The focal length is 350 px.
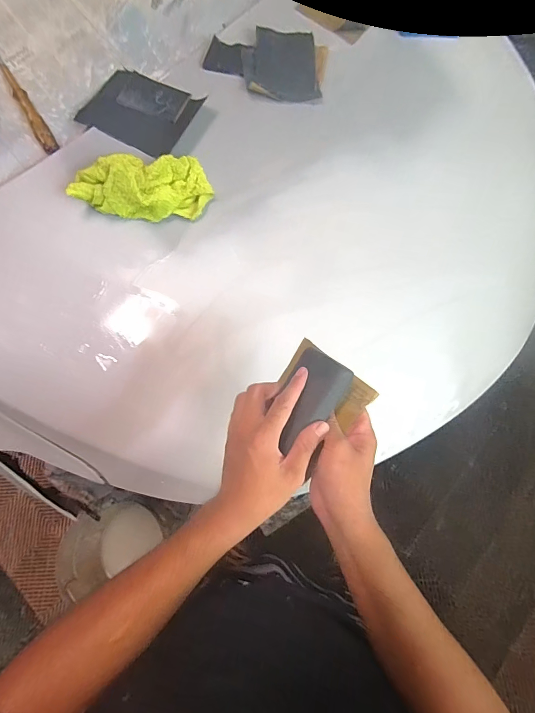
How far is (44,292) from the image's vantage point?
0.562 meters

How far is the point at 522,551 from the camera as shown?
4.050 ft

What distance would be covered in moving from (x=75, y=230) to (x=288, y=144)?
392 millimetres

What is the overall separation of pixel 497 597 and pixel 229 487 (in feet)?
4.097

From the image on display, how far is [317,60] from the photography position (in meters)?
0.633

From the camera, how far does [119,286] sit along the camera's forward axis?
1.862 ft

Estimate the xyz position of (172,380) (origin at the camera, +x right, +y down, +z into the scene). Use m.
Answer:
(-0.149, 0.037, 0.551)

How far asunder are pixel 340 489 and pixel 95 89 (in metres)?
0.762

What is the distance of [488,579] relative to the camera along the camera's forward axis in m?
1.136

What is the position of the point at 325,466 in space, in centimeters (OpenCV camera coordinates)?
(5.9, 11.2, 35.7)

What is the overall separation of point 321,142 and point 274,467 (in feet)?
1.904

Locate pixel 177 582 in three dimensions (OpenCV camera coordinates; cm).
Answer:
(-8.2, 20.6, 32.1)

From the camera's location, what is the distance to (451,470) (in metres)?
1.271

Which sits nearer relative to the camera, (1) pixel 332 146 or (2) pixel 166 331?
(2) pixel 166 331

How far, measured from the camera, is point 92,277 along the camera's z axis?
56.7cm

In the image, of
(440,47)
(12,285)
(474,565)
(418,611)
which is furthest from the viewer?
(474,565)

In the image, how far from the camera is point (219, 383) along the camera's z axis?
22.04 inches

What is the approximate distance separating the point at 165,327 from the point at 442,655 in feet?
1.662

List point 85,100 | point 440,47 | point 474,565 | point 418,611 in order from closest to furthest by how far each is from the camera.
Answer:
point 418,611, point 85,100, point 440,47, point 474,565

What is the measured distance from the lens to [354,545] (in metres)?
0.331

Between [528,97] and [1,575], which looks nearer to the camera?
[528,97]

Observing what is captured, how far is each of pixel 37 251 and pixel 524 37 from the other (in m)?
2.433

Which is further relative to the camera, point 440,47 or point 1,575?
point 1,575
